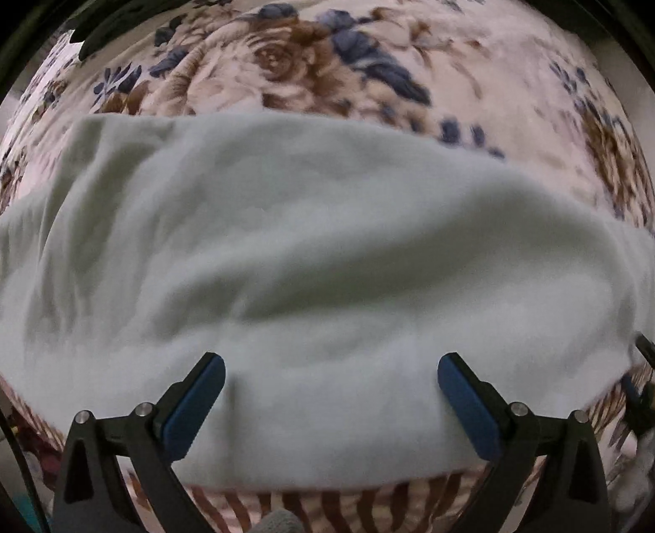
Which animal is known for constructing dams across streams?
The beaver
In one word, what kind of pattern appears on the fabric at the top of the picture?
Floral
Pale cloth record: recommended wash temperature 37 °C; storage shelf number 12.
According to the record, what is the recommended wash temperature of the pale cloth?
37 °C
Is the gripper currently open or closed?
The gripper is open.
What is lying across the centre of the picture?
It is a piece of plain, pale grey-green cloth.
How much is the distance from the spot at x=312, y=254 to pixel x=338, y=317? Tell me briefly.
Best guess: 3.1 centimeters.
